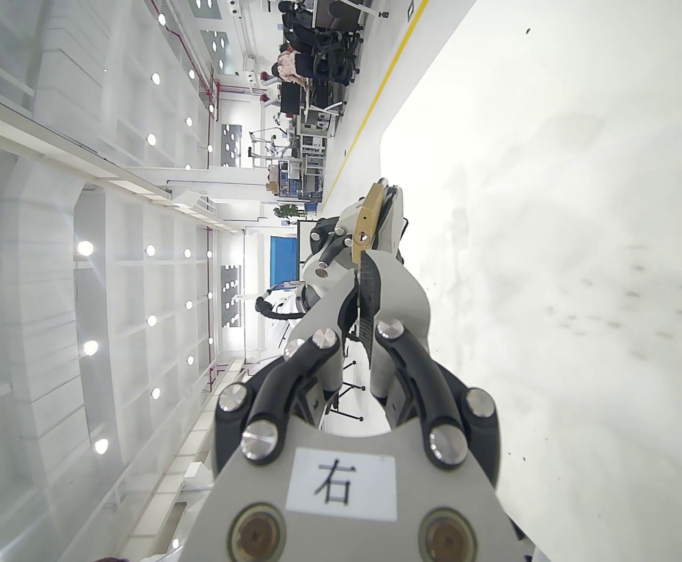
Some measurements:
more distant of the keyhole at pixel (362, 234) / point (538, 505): Point (538, 505).
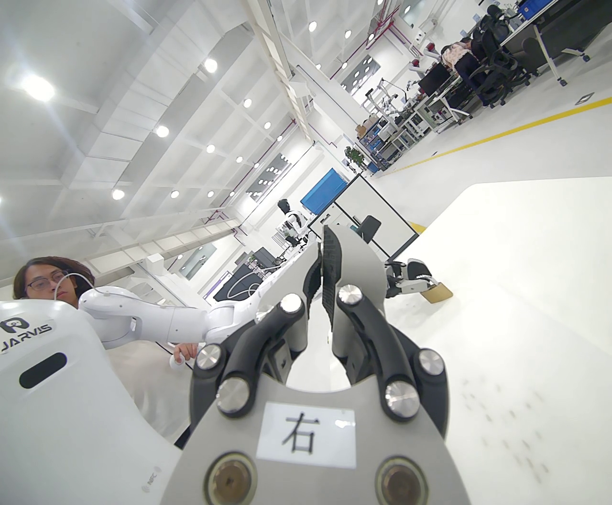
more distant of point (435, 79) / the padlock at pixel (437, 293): Point (435, 79).
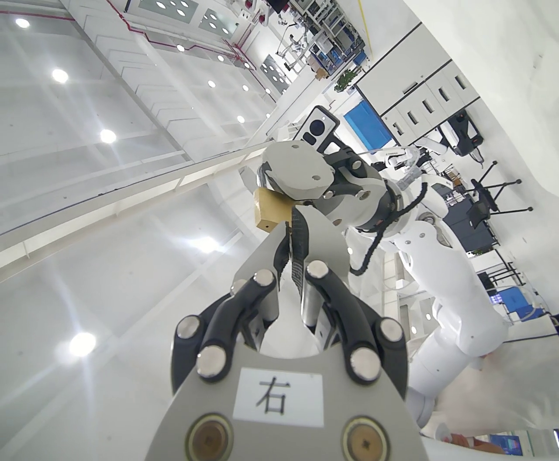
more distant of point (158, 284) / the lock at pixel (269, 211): Point (158, 284).
